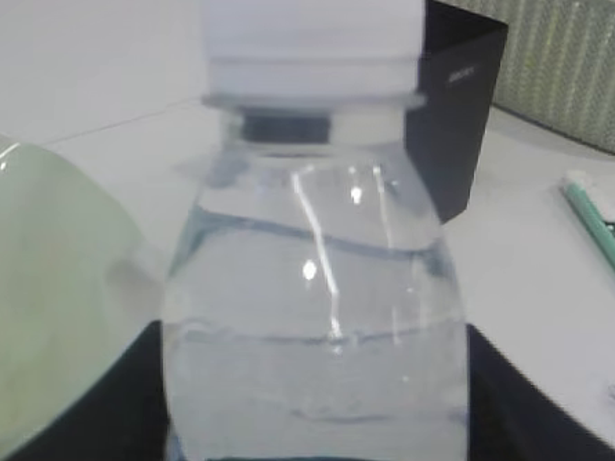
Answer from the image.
Which has more distance from the camera: the spot at [339, 130] or the spot at [488, 14]?
The spot at [488, 14]
Work out how far the spot at [32, 25] is from the camera's viewpoint.
Around 21.5 inches
From where this photo was taken, how far away is the spot at [538, 181]?
Around 15.5 inches
Please report the distance between the lens and the spot at [313, 434].
Around 4.1 inches
From the viewpoint of this shot, is the spot at [277, 218] under 10 inches away?
Yes
distance camera the spot at [588, 206]
Around 14.2 inches
